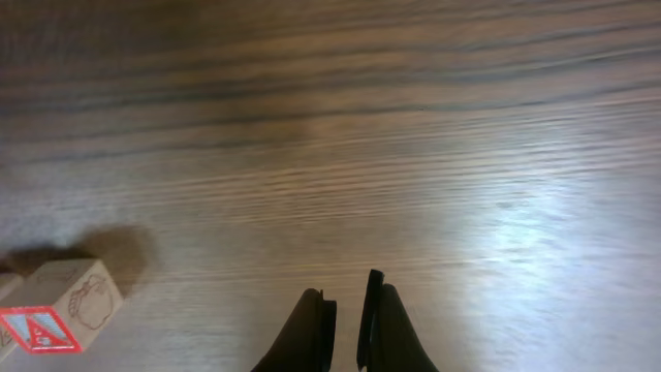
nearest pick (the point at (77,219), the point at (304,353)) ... the point at (304,353)
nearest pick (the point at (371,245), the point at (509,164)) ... the point at (509,164)
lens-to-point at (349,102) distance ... 12.4 centimeters
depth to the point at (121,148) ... 13.8 centimeters
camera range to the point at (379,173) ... 13.7 centimeters
